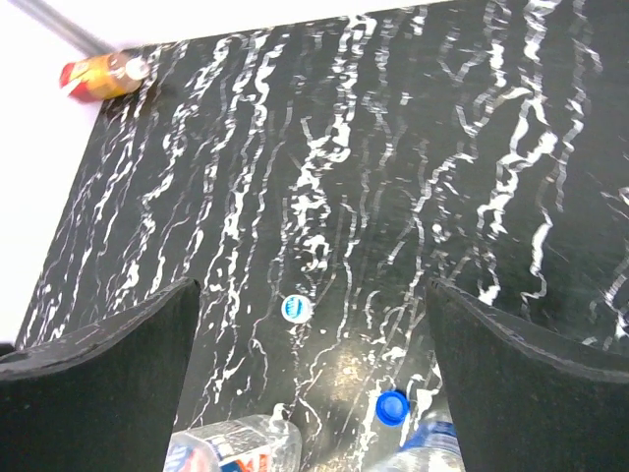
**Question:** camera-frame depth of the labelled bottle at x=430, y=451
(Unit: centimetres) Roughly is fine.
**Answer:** Roughly 22 centimetres.

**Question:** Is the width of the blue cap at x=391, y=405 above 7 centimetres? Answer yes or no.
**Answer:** no

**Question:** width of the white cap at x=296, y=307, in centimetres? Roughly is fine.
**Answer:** 4 centimetres wide.

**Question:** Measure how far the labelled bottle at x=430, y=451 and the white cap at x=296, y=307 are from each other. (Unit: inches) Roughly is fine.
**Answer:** Around 9 inches.

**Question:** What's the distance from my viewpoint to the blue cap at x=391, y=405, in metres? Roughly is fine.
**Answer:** The camera is 0.37 metres from the blue cap at x=391, y=405.

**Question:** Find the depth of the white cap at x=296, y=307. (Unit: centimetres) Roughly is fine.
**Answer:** I'd say 42 centimetres.

